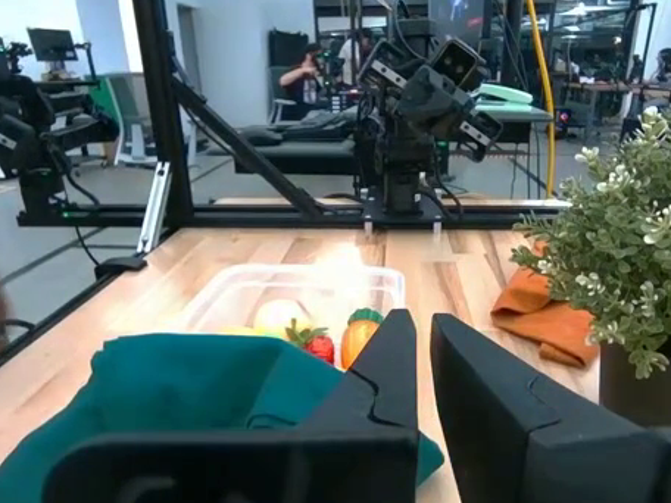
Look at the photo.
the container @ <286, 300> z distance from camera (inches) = 18
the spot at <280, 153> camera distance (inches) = 44
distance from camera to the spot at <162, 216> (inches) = 29
